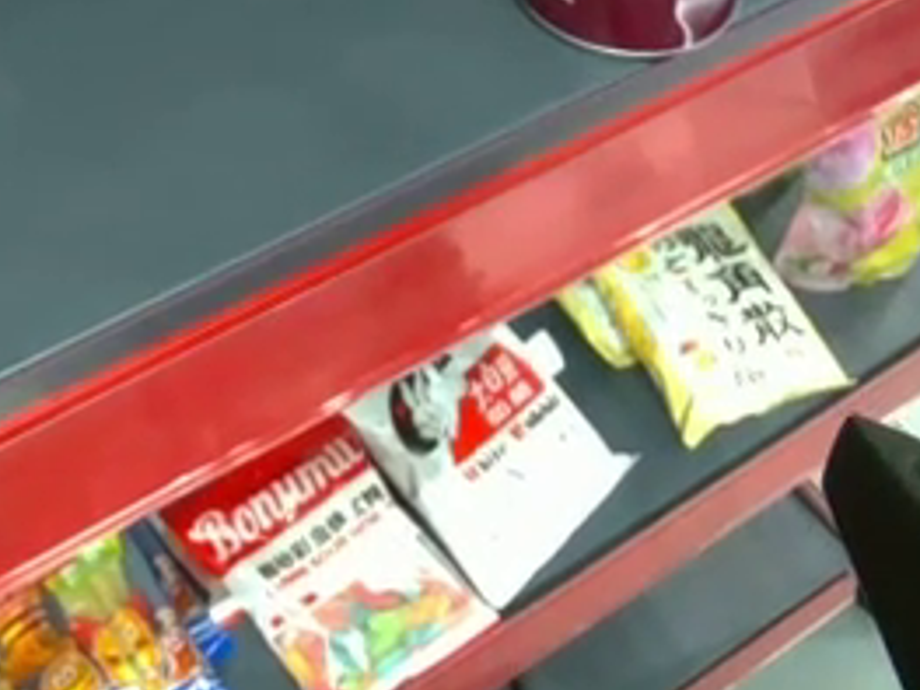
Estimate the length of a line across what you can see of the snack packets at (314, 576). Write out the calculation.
Real size ≈ 10.9 cm
Edges: (257, 621), (401, 509)
Size in the image = sqrt((401 - 257)^2 + (621 - 509)^2) = 182 px
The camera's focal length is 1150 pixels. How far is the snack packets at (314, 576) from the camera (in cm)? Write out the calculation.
Distance = focal length * real size / size in the image = 1150 * 10.9 / 182 = 68.9 cm
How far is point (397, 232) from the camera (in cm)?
29.3
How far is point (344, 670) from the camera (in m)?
0.668
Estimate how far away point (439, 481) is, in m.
0.705
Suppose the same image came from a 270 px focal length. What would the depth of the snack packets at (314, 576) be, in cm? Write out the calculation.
Distance = focal length * real size / size in the image = 270 * 10.9 / 182 = 16.2 cm
